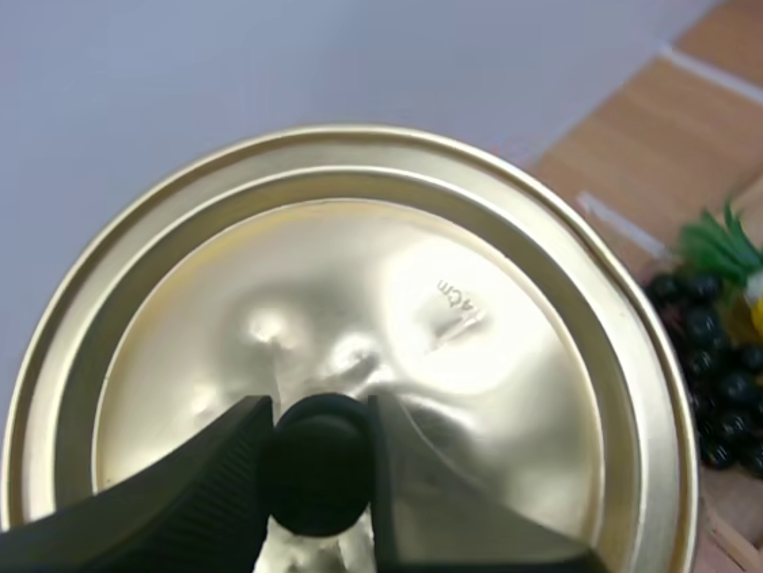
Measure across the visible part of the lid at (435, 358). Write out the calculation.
Real span ≈ 17.0 cm
Endpoints: (49, 308), (681, 390)
Span in pixels = √((681 - 49)² + (390 - 308)²) = 637 px
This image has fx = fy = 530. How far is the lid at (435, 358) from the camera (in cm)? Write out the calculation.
Distance = focal length · real span / span in pixels = 530 · 17.0 / 637 = 14.1 cm
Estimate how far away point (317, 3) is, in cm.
25.6
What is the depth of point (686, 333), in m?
0.296
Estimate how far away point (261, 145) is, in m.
0.151
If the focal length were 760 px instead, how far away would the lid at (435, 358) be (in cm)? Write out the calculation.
Distance = focal length · real span / span in pixels = 760 · 17.0 / 637 = 20.3 cm
